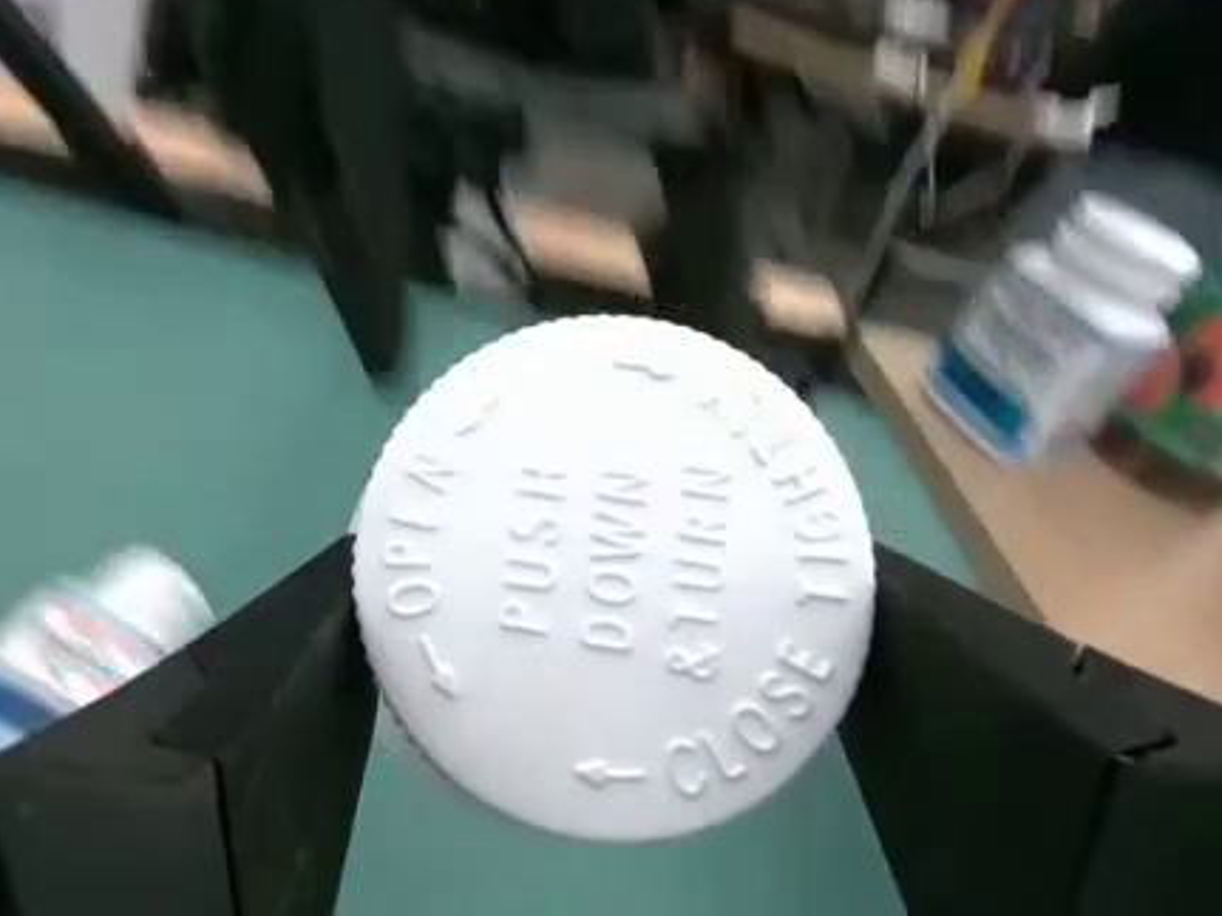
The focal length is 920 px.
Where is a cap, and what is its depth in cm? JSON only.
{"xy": [616, 585], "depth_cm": 8.7}
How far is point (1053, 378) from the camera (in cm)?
29.7
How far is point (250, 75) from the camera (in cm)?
18.8
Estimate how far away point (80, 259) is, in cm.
48.4
